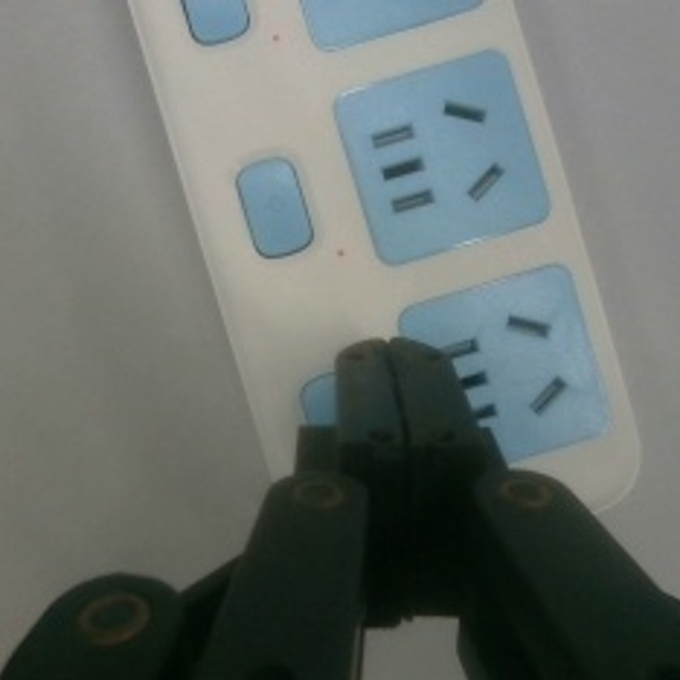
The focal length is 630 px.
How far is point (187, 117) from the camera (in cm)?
11.8
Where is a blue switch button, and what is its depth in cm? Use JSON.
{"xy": [268, 187], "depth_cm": 11.8}
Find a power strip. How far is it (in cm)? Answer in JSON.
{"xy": [355, 108], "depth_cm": 11.8}
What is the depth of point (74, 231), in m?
0.147
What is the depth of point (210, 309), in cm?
14.8
